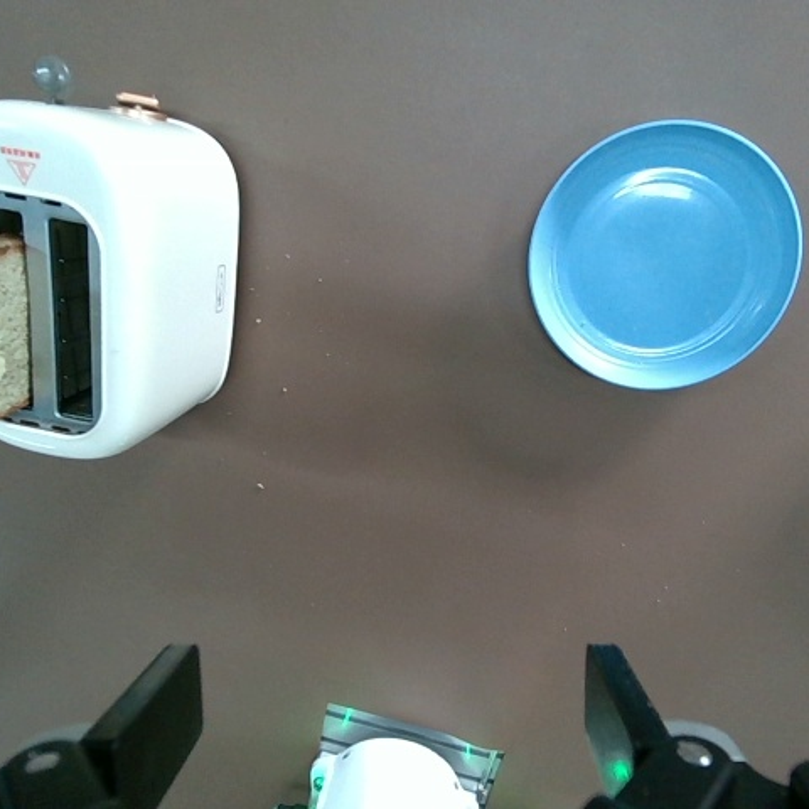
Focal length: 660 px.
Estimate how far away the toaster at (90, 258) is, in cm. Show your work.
Physical size ≈ 21.5 cm
Edges: (82, 109), (102, 455)
Size in the image = √((102 − 82)² + (455 − 109)²) = 347 px
Distance = focal length × physical size / size in the image = 660 × 21.5 / 347 = 40.9 cm
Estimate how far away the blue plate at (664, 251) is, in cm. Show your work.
Physical size ≈ 19.7 cm
Edges: (530, 254), (801, 254)
Size in the image = 801 − 530 = 271 px
Distance = focal length × physical size / size in the image = 660 × 19.7 / 271 = 48.0 cm
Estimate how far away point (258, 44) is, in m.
0.488
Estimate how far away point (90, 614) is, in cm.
69.4
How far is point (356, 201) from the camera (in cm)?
51.9
